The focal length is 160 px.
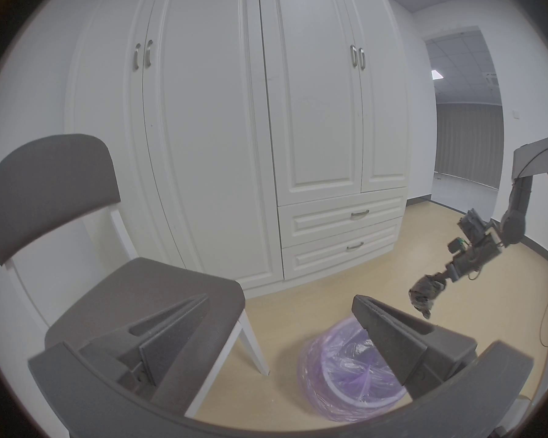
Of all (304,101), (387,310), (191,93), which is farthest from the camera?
(304,101)

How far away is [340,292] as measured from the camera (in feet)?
2.296

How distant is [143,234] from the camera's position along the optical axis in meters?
0.487

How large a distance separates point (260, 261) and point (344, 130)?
0.635m

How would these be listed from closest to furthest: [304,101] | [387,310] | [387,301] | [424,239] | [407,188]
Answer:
[387,310] → [304,101] → [387,301] → [407,188] → [424,239]

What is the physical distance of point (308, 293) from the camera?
729mm

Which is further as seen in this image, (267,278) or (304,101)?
(267,278)

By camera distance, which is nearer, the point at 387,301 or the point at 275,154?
the point at 275,154

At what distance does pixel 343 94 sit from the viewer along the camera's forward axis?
1.569 feet

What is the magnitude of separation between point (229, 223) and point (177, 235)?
7.85 inches

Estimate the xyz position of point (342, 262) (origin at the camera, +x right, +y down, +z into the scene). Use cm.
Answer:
(37.4, 23.9, 80.0)

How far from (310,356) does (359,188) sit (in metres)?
0.657

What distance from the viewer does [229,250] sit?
1.961 ft

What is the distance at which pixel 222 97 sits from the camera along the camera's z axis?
404 millimetres

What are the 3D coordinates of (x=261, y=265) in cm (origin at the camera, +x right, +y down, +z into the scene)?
(-5.4, 19.8, 66.2)

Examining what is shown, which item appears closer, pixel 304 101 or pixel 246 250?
pixel 304 101

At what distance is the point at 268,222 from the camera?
1.958ft

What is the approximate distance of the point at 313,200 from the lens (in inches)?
24.03

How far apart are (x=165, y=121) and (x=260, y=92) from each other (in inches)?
12.29

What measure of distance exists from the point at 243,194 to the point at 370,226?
660mm

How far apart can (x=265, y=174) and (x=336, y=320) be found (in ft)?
2.130

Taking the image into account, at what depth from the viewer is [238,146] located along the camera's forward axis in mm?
473

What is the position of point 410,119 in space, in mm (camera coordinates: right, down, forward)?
(726, -542, 582)
